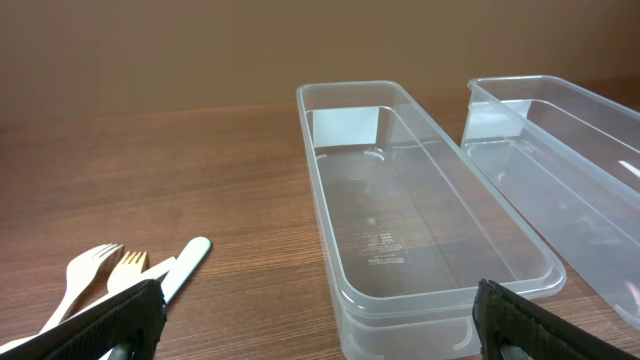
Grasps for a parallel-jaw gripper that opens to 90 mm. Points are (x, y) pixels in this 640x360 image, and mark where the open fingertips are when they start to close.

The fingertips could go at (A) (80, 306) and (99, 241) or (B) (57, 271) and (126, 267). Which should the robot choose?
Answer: B

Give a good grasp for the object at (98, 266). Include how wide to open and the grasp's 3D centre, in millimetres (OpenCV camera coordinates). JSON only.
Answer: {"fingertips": [[44, 279], [126, 277]], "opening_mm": 73, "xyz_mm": [-211, 88, 289]}

